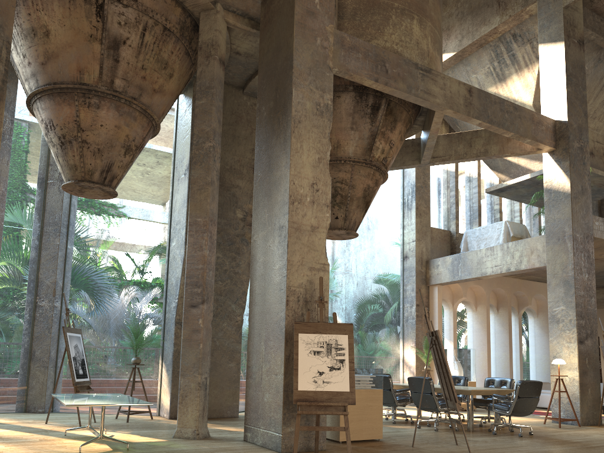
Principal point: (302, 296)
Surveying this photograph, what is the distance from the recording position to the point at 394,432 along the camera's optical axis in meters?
8.36

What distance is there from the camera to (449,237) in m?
15.4

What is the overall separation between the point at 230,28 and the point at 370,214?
51296 mm

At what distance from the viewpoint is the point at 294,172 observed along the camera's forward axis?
21.5 ft

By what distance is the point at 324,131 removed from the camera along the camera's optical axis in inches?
269

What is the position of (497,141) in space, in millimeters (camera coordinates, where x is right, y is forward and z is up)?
(4296, 11388, 3413)

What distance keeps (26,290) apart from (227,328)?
103 ft

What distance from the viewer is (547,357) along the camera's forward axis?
54.4ft

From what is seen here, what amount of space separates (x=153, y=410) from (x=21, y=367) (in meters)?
8.78

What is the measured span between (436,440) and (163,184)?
150 feet

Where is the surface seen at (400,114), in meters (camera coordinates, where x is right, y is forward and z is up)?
(1.89, 9.94, 3.50)

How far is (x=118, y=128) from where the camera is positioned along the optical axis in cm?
779

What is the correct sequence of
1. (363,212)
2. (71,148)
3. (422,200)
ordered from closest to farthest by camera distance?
(71,148), (363,212), (422,200)

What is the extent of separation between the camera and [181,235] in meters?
9.62

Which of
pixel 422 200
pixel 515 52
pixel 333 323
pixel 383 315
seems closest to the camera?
pixel 333 323

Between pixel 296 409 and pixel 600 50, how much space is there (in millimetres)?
12823

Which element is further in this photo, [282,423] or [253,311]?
[253,311]

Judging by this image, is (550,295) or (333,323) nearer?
(333,323)

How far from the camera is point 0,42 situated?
249 inches

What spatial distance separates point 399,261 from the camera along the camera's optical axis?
60.6 meters

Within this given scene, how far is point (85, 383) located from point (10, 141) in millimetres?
4418

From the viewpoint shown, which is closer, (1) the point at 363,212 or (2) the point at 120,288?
(1) the point at 363,212

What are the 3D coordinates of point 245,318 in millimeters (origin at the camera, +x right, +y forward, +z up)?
(-5204, 47393, -1977)
